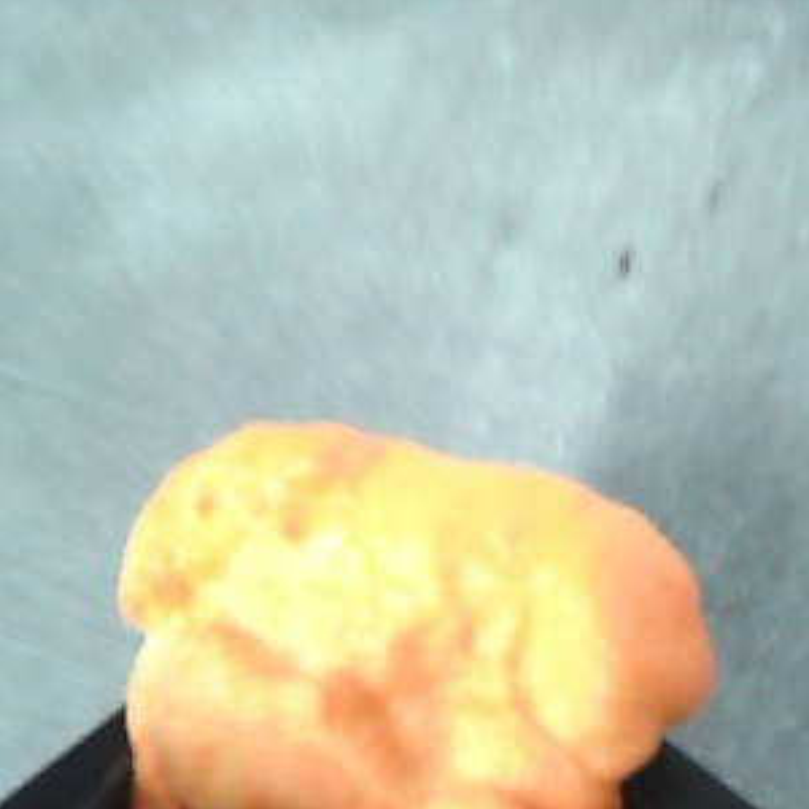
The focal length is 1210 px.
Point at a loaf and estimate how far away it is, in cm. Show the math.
Location: (411, 742)
Edge pixels: (133, 753), (628, 778)
Apparent size = sqrt((628 - 133)^2 + (778 - 753)^2) = 496 px
Real size ≈ 4.0 cm
Distance from the camera = focal length * real size / apparent size = 1210 * 4.0 / 496 = 9.8 cm
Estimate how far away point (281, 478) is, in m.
0.104
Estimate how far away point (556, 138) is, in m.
0.250
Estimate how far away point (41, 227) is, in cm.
26.8
